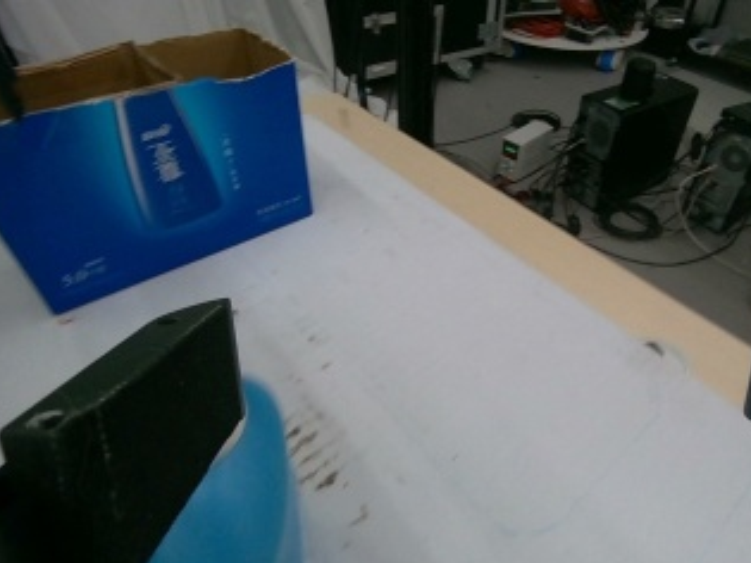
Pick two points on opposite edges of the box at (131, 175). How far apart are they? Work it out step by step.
True size ≈ 20.9 cm
Edge pixels: (104, 51), (153, 274)
Apparent size = √((153 - 104)² + (274 - 51)²) = 228 px
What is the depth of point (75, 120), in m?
0.36
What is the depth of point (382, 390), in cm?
39.1
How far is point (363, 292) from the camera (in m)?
0.47
